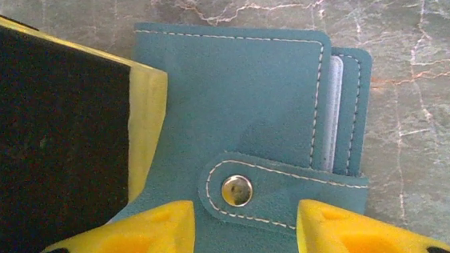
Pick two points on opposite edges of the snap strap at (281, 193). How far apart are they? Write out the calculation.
Physical size: about 2.0 cm
Edge pixels: (275, 230), (287, 165)
Size in pixels = sqrt((287 - 275)^2 + (230 - 165)^2) = 66 px
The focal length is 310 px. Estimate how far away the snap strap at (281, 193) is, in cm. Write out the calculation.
Depth = focal length * physical size / size in pixels = 310 * 2.0 / 66 = 9.4 cm
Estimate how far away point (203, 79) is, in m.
0.104
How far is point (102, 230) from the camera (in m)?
0.073
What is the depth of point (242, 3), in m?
0.116
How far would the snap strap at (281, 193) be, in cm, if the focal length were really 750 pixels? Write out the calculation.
Depth = focal length * physical size / size in pixels = 750 * 2.0 / 66 = 22.7 cm
